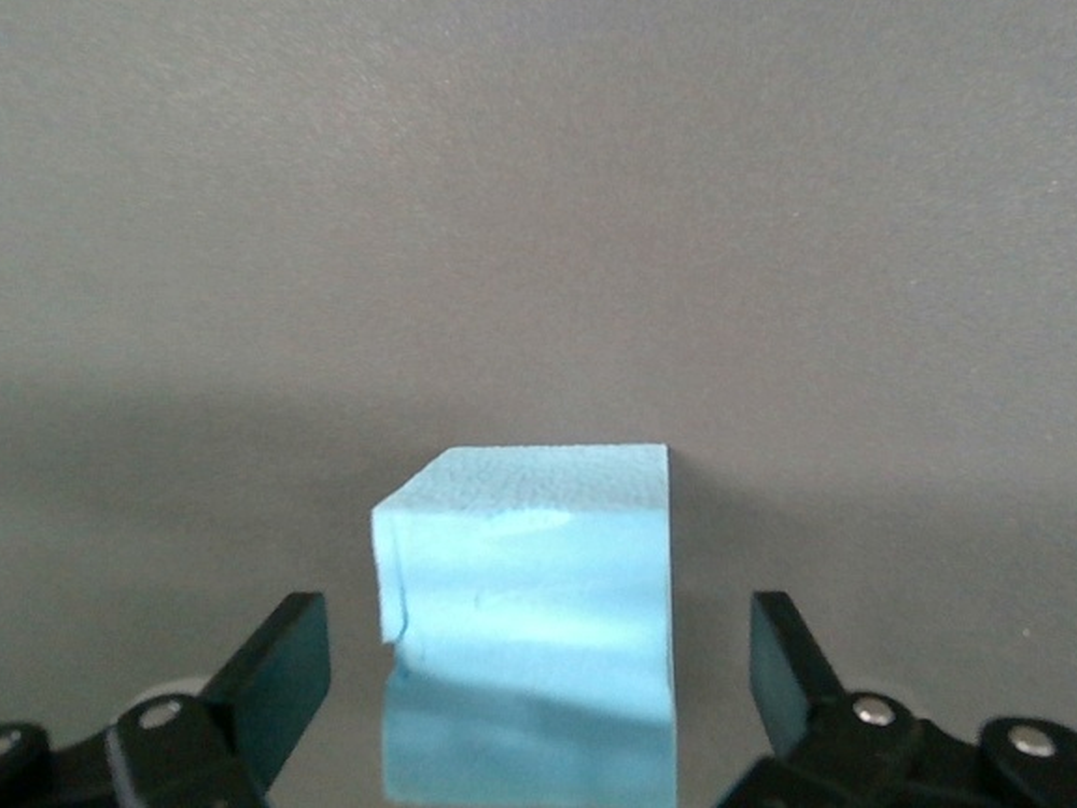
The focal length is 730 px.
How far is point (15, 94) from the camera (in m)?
0.197
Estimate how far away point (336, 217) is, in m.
0.194
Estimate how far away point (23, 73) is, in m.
0.196
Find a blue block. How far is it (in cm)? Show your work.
Position in the image: (523, 557)
Edges: (384, 633), (669, 624)
Size in the image = √((669 - 384)² + (633 - 624)²) = 285 px
Actual size ≈ 5.4 cm
Distance from the camera = focal length · actual size / size in the image = 730 · 5.4 / 285 = 13.8 cm
